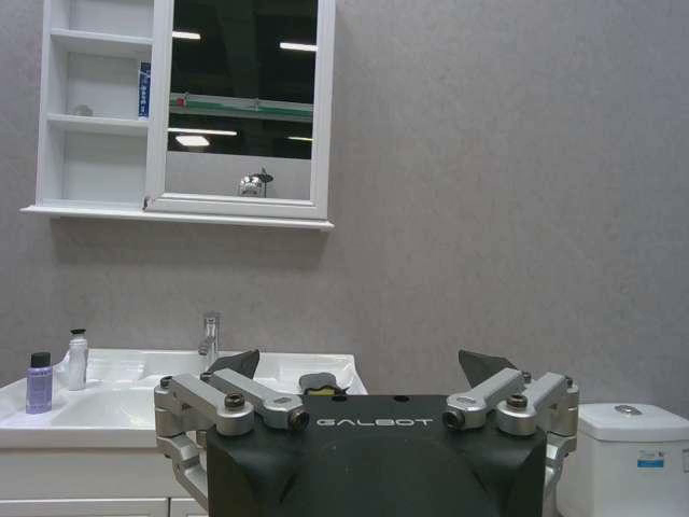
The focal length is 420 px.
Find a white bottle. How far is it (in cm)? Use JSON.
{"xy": [78, 345], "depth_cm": 103.0}
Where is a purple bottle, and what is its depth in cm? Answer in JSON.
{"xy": [39, 376], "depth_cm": 87.2}
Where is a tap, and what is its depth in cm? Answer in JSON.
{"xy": [209, 347], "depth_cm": 112.2}
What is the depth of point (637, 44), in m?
1.378
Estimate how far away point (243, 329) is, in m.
1.239
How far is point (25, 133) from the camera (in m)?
1.173
